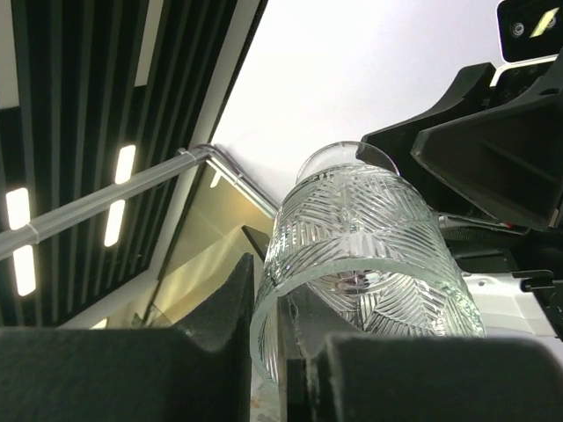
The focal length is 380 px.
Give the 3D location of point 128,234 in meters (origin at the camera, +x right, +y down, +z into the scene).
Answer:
(-1.433, 0.218, 3.506)

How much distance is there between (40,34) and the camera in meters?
1.595

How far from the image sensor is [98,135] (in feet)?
7.529

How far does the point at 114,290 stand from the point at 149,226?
3.270ft

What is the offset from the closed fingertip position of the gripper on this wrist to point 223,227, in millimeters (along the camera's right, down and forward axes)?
(-559, 136, 3483)

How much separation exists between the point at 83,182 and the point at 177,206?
1.267 m

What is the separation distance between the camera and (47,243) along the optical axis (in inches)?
104.59

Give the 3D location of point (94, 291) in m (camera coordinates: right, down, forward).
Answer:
(-1.924, 0.827, 3.815)

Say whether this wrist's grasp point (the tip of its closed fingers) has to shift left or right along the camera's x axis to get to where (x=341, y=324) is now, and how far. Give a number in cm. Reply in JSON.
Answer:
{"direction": "right", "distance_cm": 1.9}

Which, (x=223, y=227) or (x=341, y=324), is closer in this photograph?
(x=341, y=324)

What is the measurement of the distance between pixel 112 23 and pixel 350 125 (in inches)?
64.18

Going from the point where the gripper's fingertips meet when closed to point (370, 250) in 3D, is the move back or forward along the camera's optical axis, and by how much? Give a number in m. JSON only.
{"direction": "back", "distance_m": 0.038}

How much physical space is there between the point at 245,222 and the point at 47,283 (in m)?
1.718

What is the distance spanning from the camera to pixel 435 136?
17.0cm

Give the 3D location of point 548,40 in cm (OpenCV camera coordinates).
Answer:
(16.8, -10.8, 24.4)

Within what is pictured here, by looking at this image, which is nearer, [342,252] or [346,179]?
[342,252]

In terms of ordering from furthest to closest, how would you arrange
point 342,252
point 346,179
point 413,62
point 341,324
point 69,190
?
point 69,190
point 413,62
point 346,179
point 342,252
point 341,324

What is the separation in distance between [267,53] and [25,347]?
2.748 ft

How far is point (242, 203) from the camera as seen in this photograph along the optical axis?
133.13 inches

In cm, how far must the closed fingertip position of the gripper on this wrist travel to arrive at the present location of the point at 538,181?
14.2

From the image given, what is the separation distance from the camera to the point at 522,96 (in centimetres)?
19.3

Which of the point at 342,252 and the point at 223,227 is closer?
the point at 342,252

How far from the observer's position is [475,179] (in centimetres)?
17.9

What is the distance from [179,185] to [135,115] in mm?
1193

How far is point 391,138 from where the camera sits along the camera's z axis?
0.207m

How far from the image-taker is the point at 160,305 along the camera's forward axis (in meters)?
4.802

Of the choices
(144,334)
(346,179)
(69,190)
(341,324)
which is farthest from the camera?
(69,190)
